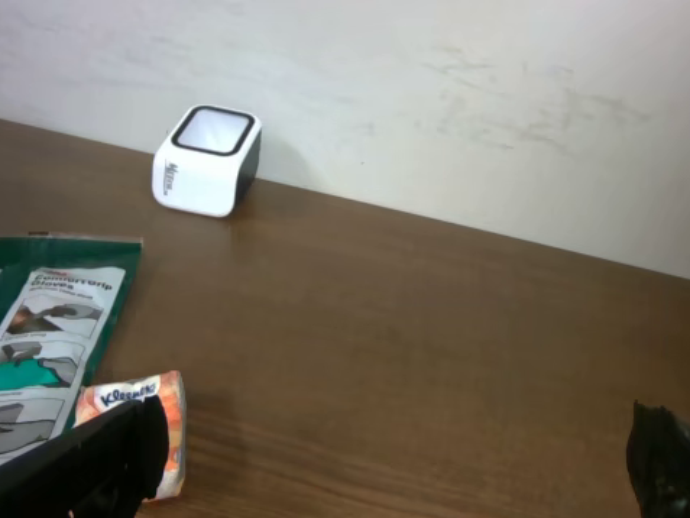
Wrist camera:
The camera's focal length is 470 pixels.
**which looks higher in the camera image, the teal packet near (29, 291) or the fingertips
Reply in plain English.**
The teal packet near (29, 291) is higher in the camera image.

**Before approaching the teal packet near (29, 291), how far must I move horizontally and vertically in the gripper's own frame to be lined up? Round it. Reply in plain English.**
It's 26 cm left and 9 cm down in the gripper's frame.

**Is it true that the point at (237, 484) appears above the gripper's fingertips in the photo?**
No.

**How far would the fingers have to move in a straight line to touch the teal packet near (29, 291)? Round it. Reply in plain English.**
Approximately 35 cm.

